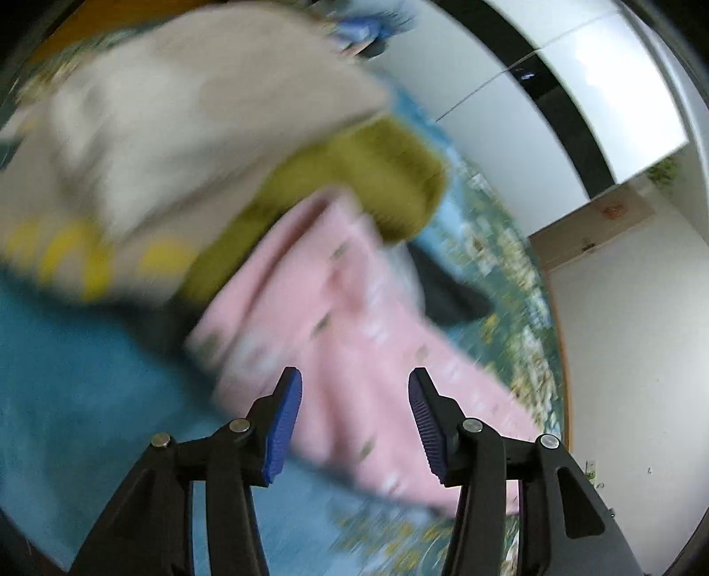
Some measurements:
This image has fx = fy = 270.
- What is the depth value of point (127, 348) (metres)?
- 0.152 metres
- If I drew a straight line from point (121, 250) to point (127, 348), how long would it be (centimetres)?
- 10.2 centimetres
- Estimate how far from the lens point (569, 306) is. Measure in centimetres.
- 207.8 centimetres
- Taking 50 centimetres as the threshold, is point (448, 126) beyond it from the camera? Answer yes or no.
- yes
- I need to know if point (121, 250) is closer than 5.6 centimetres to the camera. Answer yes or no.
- no
